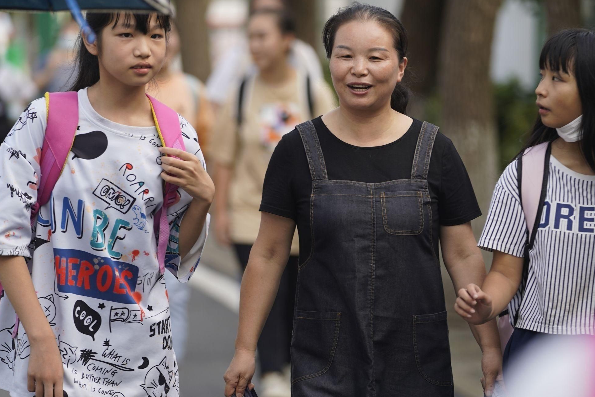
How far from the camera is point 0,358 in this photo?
7.03 meters

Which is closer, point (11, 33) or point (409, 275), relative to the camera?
point (409, 275)

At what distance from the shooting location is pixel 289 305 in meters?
13.1

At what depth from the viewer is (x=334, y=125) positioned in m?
7.19

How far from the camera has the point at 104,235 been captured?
6.90m

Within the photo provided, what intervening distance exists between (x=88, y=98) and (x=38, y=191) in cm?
39

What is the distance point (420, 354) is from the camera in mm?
6993

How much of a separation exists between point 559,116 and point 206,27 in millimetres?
42964

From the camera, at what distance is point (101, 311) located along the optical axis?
22.7 ft

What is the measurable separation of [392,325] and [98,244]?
894mm

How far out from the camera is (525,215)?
23.5 ft

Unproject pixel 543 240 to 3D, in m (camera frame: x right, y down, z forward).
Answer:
(0.74, 0.13, 7.05)

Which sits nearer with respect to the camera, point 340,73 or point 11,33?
point 340,73

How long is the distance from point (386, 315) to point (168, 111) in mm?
1020

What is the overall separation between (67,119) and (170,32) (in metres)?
1.67

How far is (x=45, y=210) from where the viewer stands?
6.89m

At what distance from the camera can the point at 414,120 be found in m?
7.21

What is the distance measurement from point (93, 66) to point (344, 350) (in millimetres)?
1246

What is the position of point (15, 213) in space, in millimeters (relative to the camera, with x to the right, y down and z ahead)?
(-799, 43, 6676)

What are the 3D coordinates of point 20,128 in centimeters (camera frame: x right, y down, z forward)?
(-81, -21, 691)

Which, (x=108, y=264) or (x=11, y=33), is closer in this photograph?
(x=108, y=264)
